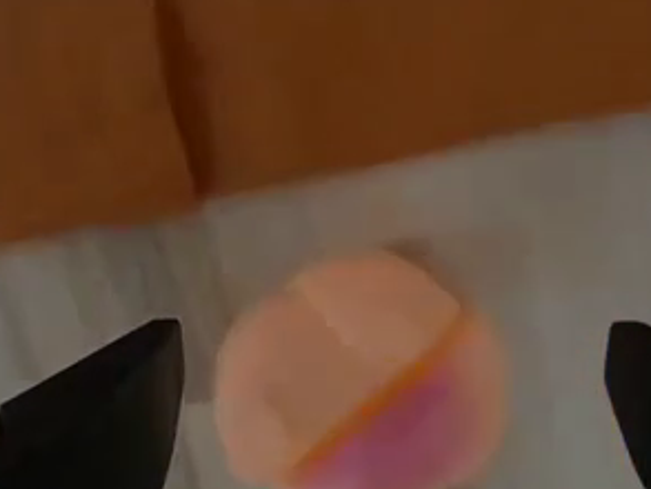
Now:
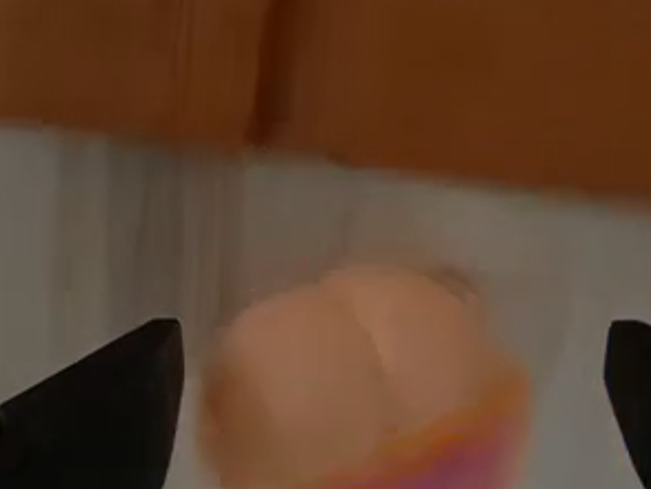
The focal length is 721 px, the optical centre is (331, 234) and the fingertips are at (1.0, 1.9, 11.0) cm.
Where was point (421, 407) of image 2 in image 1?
[385, 364]
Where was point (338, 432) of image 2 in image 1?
[326, 398]
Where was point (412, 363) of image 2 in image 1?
[365, 331]
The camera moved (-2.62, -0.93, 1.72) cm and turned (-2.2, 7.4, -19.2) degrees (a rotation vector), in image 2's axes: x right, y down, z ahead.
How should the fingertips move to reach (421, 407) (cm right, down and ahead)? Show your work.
In image 1: (385, 364)
Lens distortion: small
Corrected for the turn = (385, 364) rotated by (2.2, -7.4, 19.2) degrees = (252, 331)
Parallax in x = 252 - 421 = -169 px
Pixels from centre = 252 - 331 = -79 px
Depth = (focal length * move right - pixels from centre * move ahead) / parallax = (721 * (-2.62) - (-79) * 1.72) / (-169) = (-1889.02 - (-135.88)) / (-169) = -1753.14 / (-169) = 10.4 cm
Right of the camera = (x - centre x) * depth / focal length = (421 - 331) * 10.4 / 721 = 1.3 cm
Down from the camera = (y - centre y) * depth / focal length = (407 - 234) * 10.4 / 721 = 2.5 cm
From the fingertips = (right, down, depth) - fingertips = (1.3, 2.5, 10.4) - (1.0, 1.9, 11.0) = (0.3, 0.6, -0.6) cm
Is that point where the fingertips would close? yes
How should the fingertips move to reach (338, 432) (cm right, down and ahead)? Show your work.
In image 1: (326, 398)
Lens distortion: small
Corrected for the turn = (326, 398) rotated by (2.2, -7.4, 19.2) degrees = (185, 345)
Parallax in x = 185 - 338 = -153 px
Pixels from centre = 185 - 331 = -146 px
Depth = (focal length * move right - pixels from centre * move ahead) / parallax = (721 * (-2.62) - (-146) * 1.72) / (-153) = (-1889.02 - (-251.12)) / (-153) = -1637.9 / (-153) = 10.7 cm
Right of the camera = (x - centre x) * depth / focal length = (338 - 331) * 10.7 / 721 = 0.1 cm
Down from the camera = (y - centre y) * depth / focal length = (432 - 234) * 10.7 / 721 = 2.9 cm
From the fingertips = (right, down, depth) - fingertips = (0.1, 2.9, 10.7) - (1.0, 1.9, 11.0) = (-0.9, 1.0, -0.3) cm
Is that point where the fingertips would close? yes
